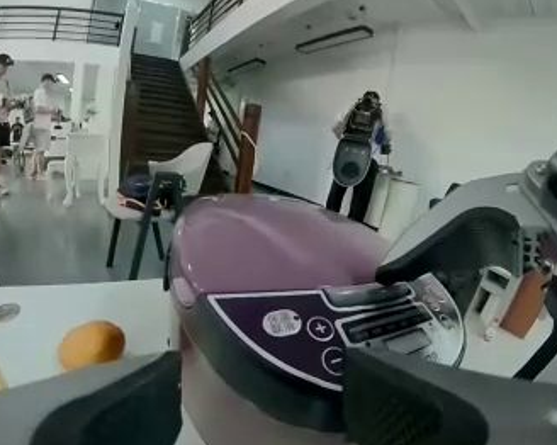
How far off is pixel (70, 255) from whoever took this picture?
139 centimeters

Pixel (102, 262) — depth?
141 centimeters

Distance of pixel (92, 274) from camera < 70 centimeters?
no

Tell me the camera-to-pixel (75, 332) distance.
27 centimeters

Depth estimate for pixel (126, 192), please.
115 centimeters

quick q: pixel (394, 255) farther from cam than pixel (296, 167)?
no

